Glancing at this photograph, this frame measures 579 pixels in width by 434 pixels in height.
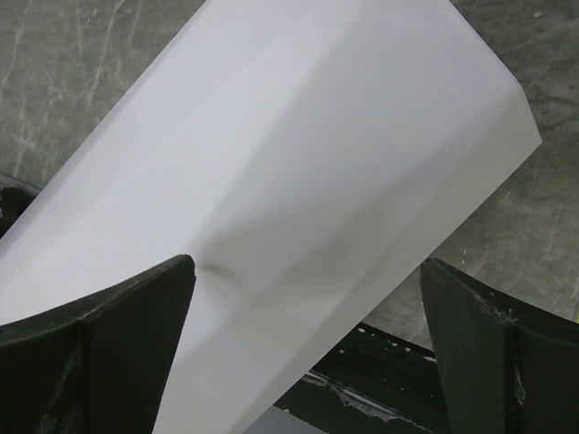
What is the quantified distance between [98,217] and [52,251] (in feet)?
0.111

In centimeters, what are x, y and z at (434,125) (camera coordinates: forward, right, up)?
(13.4, 5.1, 3.2)

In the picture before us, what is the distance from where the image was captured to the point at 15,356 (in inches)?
2.67

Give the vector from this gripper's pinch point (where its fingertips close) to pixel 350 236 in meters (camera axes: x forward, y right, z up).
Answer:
(0.003, 0.017, 0.010)

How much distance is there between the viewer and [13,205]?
514mm

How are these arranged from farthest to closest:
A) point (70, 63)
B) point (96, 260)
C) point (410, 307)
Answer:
point (70, 63) > point (410, 307) > point (96, 260)

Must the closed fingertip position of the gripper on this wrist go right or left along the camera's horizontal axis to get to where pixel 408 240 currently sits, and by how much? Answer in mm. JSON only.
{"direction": "right", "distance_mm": 41}

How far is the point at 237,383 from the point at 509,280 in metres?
0.202

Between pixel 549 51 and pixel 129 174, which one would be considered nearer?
pixel 129 174

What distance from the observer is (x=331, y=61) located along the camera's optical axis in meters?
0.132

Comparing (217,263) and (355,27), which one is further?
(217,263)

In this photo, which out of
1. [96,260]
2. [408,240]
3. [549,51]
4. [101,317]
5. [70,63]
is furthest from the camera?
[70,63]

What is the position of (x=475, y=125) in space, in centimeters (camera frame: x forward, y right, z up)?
(13.4, 6.6, 3.3)

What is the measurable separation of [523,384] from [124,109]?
7.22 inches

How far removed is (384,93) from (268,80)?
0.042 metres

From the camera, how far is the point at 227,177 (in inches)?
5.88

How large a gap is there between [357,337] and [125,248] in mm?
225

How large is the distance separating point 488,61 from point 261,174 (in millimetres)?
87

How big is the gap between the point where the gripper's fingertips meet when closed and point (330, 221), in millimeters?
19

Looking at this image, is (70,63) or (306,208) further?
(70,63)

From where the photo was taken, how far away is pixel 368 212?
0.484 feet

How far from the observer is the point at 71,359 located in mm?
82

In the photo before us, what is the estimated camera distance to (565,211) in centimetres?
24.3

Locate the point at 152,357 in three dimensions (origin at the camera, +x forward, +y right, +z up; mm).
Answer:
(118, -40, -41)

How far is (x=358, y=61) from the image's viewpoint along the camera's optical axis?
130mm

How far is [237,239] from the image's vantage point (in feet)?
0.506

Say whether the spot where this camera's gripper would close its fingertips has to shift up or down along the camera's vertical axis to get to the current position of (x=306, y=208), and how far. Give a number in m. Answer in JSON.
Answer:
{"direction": "up", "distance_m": 0.021}
